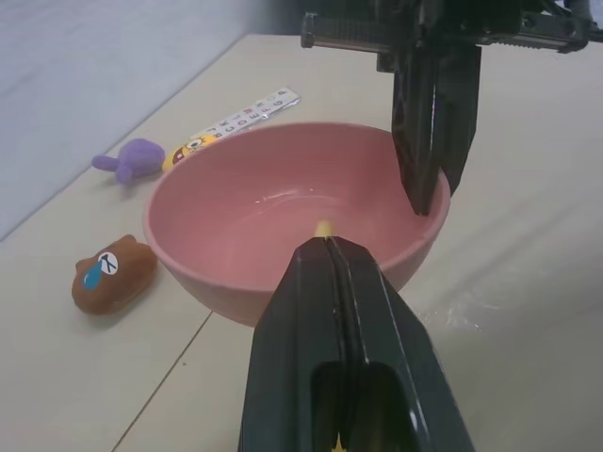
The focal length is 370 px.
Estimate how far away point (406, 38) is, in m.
0.142
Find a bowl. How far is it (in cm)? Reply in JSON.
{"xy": [229, 216], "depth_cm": 20.3}
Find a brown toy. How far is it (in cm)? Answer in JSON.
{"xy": [114, 277], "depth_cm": 37.8}
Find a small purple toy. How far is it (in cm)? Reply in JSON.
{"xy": [141, 157], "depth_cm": 54.7}
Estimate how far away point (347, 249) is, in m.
0.080
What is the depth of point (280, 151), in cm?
21.3
